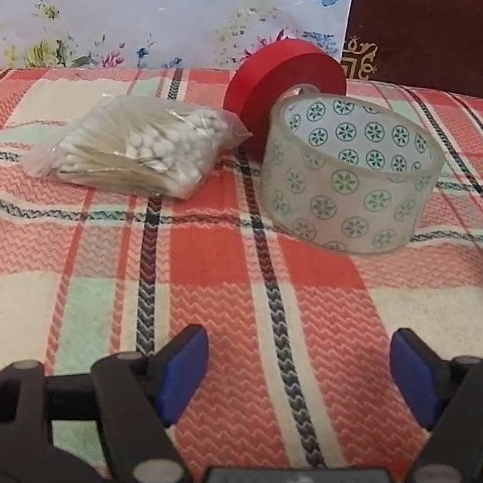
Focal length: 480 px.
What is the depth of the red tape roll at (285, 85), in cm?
24.9
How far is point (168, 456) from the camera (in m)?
0.06
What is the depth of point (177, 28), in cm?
35.7
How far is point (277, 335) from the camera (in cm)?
16.3
